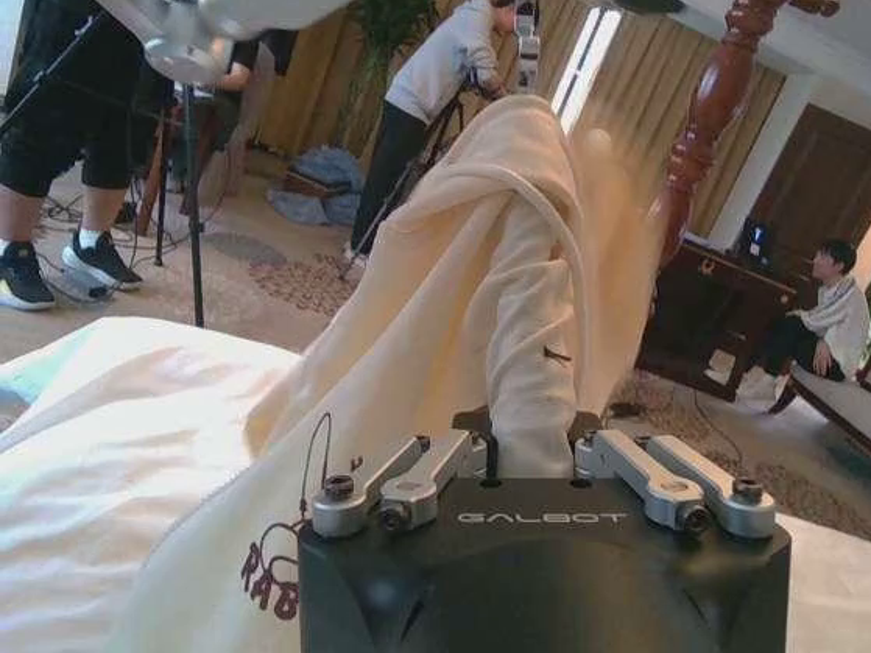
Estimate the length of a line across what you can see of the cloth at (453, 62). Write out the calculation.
True size ≈ 60.6 cm
Edge pixels: (402, 110), (492, 27)
Size in the image = √((492 - 402)² + (110 - 27)²) = 122 px
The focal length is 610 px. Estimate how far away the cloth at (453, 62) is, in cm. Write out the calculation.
Depth = focal length × true size / size in the image = 610 × 60.6 / 122 = 303.0 cm
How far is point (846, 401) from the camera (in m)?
3.329
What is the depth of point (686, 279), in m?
3.495
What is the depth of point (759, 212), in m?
4.659
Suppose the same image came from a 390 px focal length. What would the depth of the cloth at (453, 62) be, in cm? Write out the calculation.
Depth = focal length × true size / size in the image = 390 × 60.6 / 122 = 193.7 cm
